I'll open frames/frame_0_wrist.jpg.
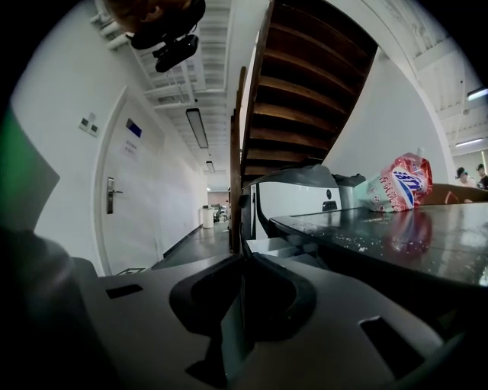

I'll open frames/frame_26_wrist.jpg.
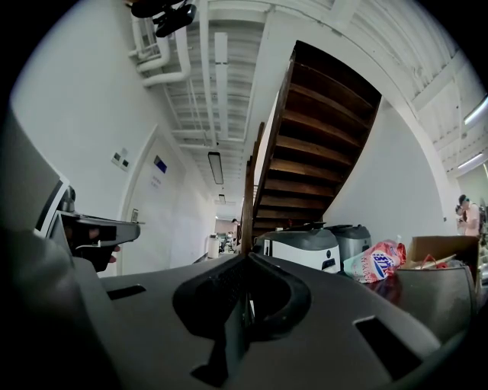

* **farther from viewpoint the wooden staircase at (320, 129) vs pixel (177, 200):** pixel (177, 200)
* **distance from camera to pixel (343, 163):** 4.3 feet
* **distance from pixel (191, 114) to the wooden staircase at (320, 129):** 6.0 feet
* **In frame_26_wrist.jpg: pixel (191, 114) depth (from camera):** 5.0 feet
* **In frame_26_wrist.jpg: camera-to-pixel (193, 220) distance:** 10.0 feet
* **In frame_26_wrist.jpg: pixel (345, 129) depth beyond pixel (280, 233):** 0.8 feet
